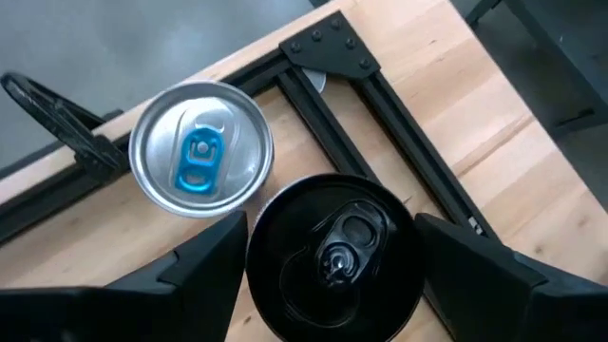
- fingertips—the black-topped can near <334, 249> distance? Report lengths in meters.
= 0.017
